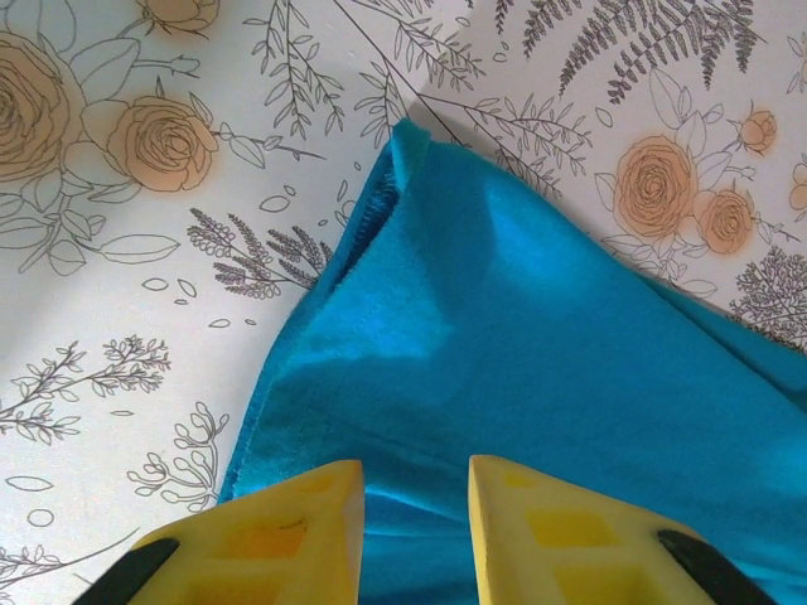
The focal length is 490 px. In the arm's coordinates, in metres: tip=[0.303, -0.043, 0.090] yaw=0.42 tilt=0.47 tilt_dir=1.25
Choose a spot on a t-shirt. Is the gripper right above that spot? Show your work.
T-shirt: at (505, 328)
Where the gripper would land: (351, 395)
Offset right in the image ≈ 0.053 m
Offset up in the image ≈ 0.017 m
Image right, in the arm's axes = (cos(yaw), sin(yaw)) = (cos(0.42), sin(0.42)) = (0.913, 0.408)
Image up, in the arm's axes = (-sin(yaw), cos(yaw)) = (-0.408, 0.913)
Move = offset right · image right + offset up · image up = 0.053 · (0.913, 0.408) + 0.017 · (-0.408, 0.913) = (0.041, 0.037) m
Target = tip + move = (0.303, -0.043) + (0.041, 0.037) = (0.344, -0.006) m
Length of the move = √(0.041² + 0.037²) = 0.055 m
Lined up (within 0.02 m)? 0.055 ≥ 0.02, so no
